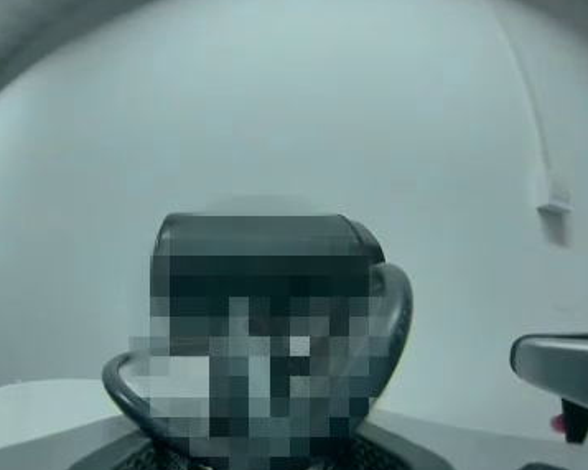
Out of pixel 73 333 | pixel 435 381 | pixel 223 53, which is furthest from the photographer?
pixel 223 53

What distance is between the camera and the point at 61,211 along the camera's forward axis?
0.627 meters

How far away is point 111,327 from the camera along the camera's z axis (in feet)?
1.756

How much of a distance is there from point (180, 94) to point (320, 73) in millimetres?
405

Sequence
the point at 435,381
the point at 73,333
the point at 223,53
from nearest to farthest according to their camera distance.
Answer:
the point at 435,381
the point at 73,333
the point at 223,53

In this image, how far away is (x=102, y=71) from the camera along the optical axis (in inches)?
28.96

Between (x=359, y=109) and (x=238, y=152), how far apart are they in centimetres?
32.0

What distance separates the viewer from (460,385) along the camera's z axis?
0.454 metres

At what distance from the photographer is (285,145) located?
608 millimetres

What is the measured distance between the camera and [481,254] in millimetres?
512

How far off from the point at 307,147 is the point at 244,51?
1.301ft

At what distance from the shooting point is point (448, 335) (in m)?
0.480

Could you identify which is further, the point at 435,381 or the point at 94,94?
the point at 94,94

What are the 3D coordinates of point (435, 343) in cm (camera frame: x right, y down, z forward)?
(31.4, 22.2, 47.9)

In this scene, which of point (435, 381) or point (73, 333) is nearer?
point (435, 381)

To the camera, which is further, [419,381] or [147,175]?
[147,175]

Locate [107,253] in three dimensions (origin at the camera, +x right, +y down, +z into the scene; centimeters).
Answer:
(-51.7, 3.3, 58.2)

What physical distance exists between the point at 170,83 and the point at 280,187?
1.710 ft

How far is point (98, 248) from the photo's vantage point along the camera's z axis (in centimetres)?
58.4

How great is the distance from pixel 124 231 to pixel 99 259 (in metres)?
0.116

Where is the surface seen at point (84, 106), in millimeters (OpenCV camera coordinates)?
(-739, -518, 703)

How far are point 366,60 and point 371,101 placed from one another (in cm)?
14.8

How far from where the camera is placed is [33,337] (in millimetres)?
555
